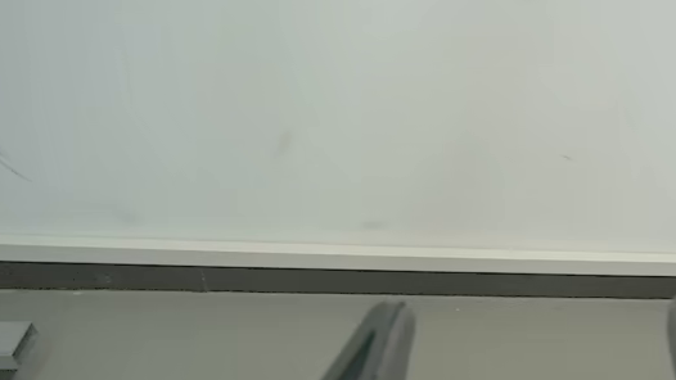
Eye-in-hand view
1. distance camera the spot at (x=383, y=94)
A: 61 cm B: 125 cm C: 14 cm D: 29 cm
A
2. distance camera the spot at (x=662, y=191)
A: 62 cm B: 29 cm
A
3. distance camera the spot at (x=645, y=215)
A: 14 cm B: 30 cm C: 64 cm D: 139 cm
C
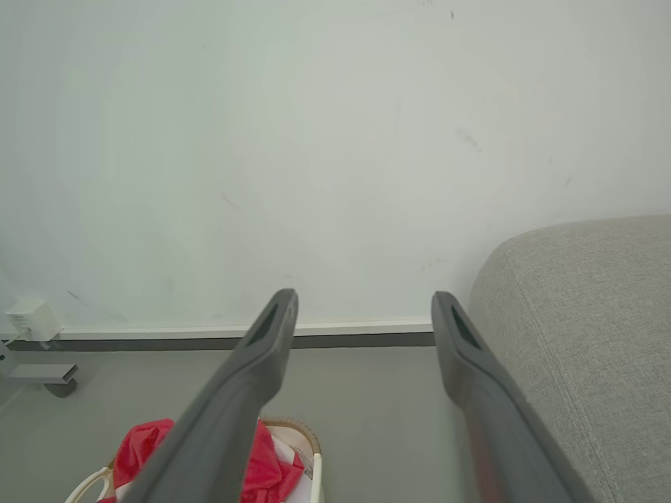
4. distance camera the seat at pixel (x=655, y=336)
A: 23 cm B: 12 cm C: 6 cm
A
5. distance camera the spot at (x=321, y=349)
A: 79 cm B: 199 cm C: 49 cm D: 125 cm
A
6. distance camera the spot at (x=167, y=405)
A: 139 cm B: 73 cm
B
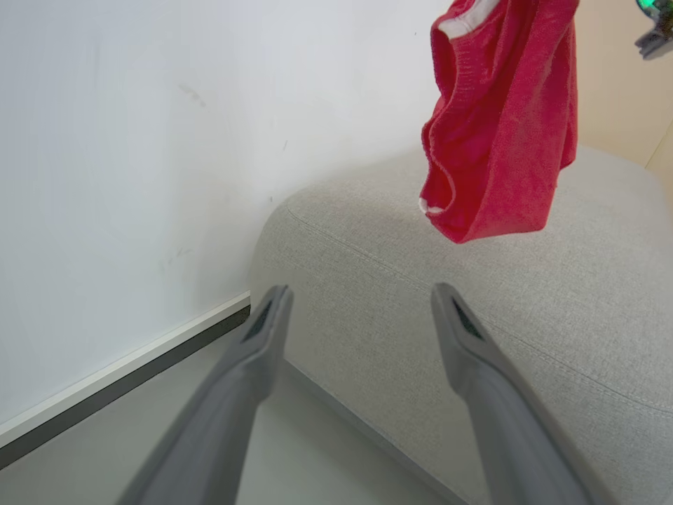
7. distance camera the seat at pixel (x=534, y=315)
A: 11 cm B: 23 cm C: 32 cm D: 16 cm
C
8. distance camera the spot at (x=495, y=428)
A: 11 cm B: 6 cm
B
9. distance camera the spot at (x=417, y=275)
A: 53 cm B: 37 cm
B
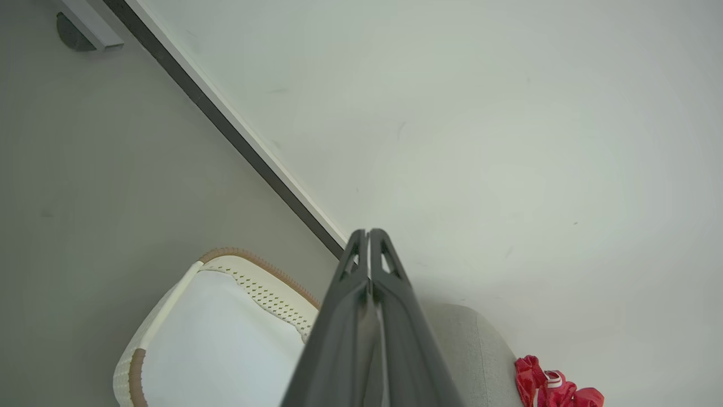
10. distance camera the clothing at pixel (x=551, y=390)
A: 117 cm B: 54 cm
B
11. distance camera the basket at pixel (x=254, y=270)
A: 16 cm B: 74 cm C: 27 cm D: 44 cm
D
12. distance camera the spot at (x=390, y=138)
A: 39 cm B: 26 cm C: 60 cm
C
